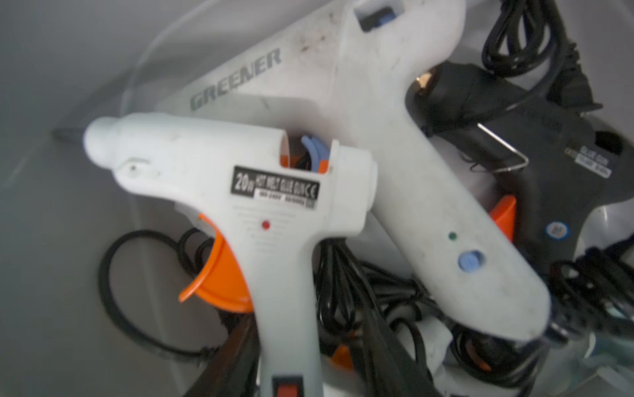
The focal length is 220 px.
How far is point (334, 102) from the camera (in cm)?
9.0
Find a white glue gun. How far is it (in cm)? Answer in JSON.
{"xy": [212, 166], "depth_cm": 7.2}
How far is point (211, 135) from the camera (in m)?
0.074
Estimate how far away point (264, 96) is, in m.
0.091
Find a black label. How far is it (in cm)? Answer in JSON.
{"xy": [261, 185], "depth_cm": 7.0}
